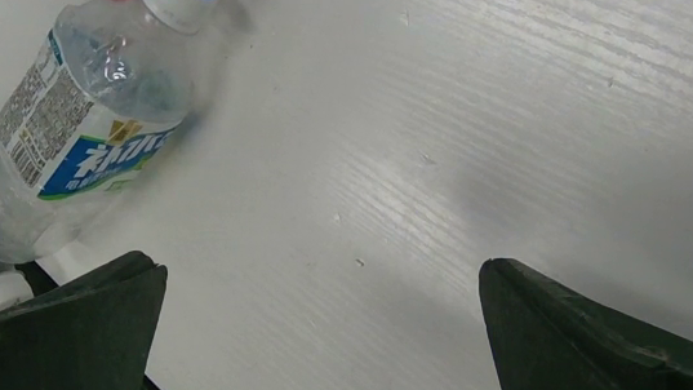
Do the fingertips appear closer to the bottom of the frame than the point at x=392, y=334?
No
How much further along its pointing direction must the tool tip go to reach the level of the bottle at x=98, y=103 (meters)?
0.112 meters
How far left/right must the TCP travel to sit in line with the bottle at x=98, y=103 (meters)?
Left 0.102 meters
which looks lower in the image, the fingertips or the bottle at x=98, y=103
The fingertips
